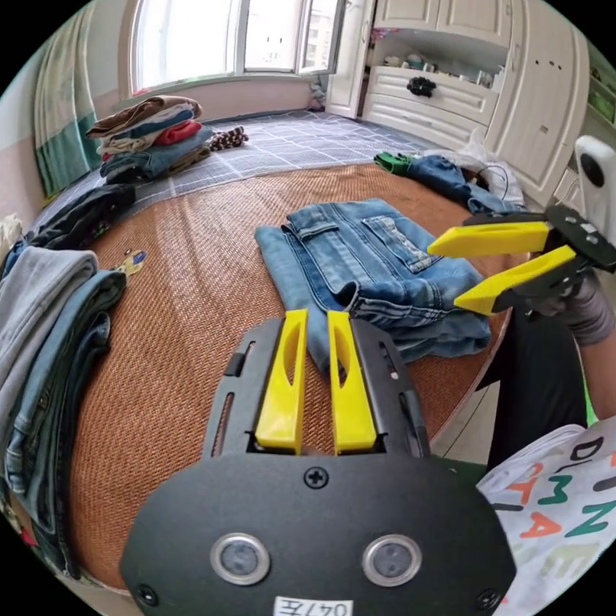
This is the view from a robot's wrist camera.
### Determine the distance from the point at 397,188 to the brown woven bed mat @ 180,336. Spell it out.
Seven hundred five millimetres.

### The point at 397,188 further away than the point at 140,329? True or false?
True.

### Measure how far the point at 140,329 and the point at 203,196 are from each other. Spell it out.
Three hundred eighty-seven millimetres.

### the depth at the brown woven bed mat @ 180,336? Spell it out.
Two hundred thirty-one millimetres.

